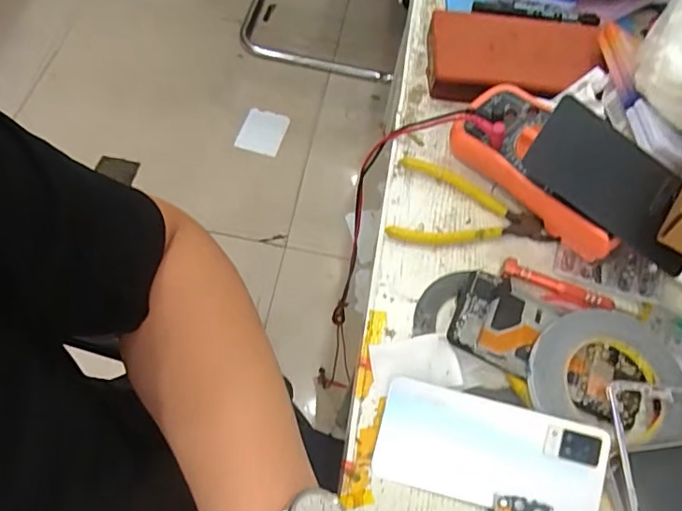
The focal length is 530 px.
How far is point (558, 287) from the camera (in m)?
0.433
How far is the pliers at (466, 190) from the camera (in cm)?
47.2
